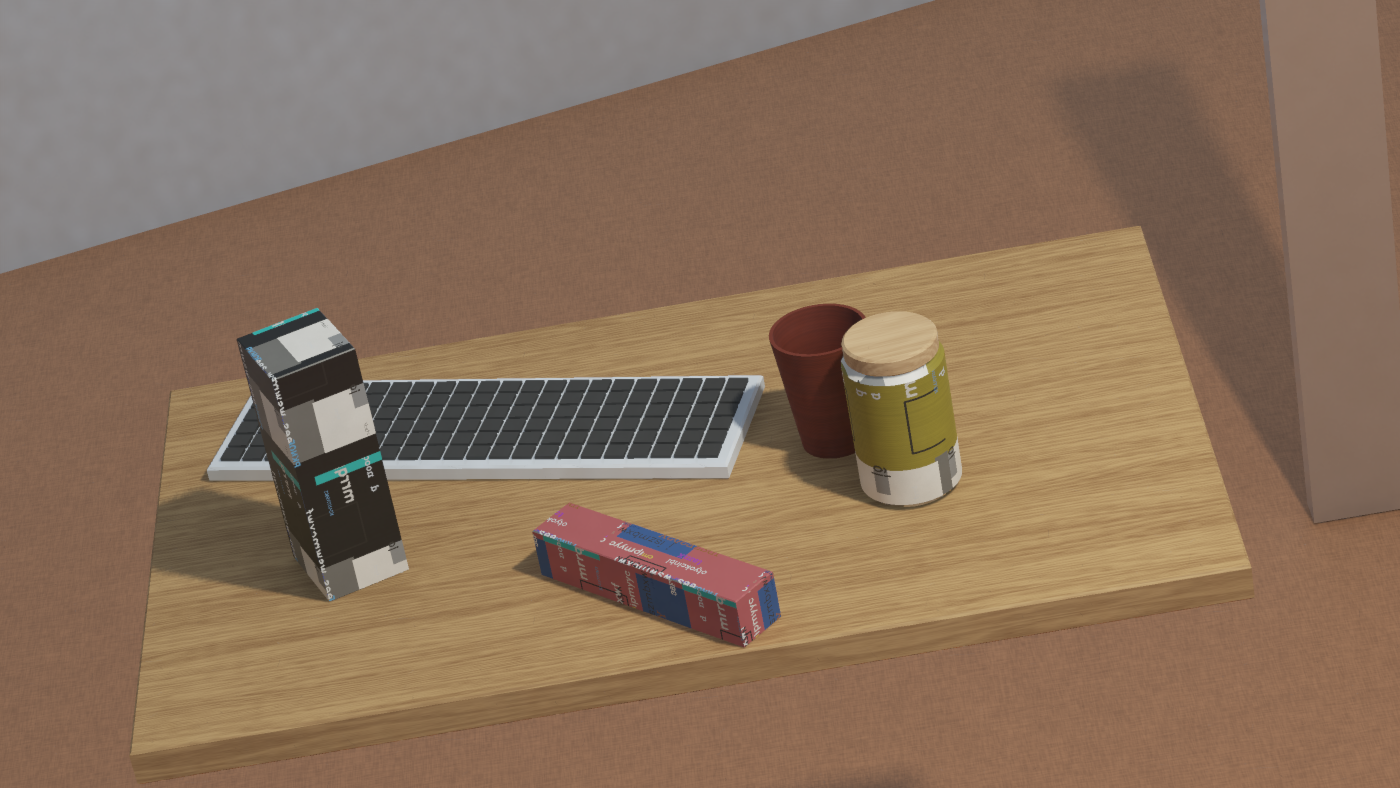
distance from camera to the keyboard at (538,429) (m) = 3.07
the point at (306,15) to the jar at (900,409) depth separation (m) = 2.60
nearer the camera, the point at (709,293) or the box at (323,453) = box at (323,453)
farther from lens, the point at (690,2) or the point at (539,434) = point at (690,2)
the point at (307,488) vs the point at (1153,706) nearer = point at (307,488)
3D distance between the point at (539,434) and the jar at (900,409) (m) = 0.34
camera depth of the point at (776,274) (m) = 5.15
